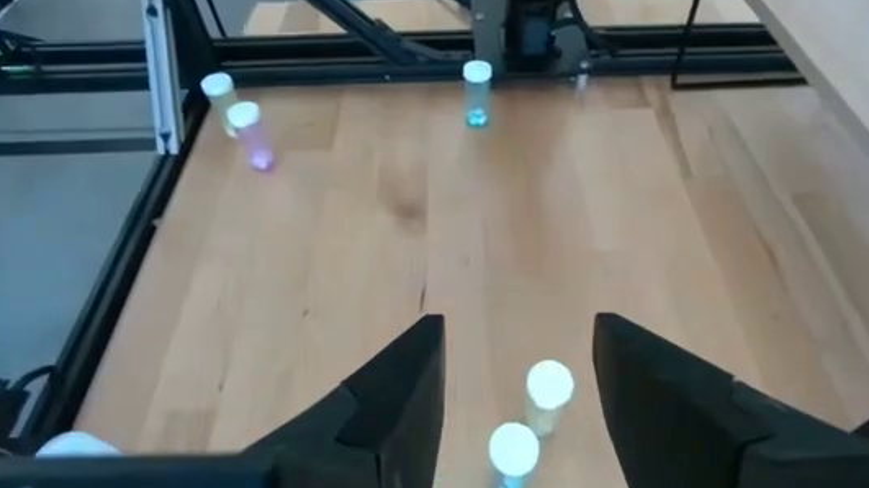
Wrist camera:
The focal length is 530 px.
- Would tapping the small bottle @ column 243, row 113 from the left move it closer to the middle of the image?
- yes
- Suppose you tipped the photo onto its side so its top edge faced right. Which of the small bottle @ column 243, row 113 or the white cap @ column 516, row 441 would sit nearer the left edge?
- the white cap
- After a horizontal flip of the picture, would the white vial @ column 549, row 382 sit further to the right or left than the small bottle @ column 243, row 113?
- left
- Making a collage where they overlap and the real depth order is kept, which of the white cap @ column 516, row 441 or the small bottle @ column 243, row 113 goes in front?
- the white cap
- Which wording, farther from or closer to, turns 'the white cap @ column 516, row 441 is ___ the lens than the small bottle @ column 243, row 113' into an incorrect statement?
- farther from
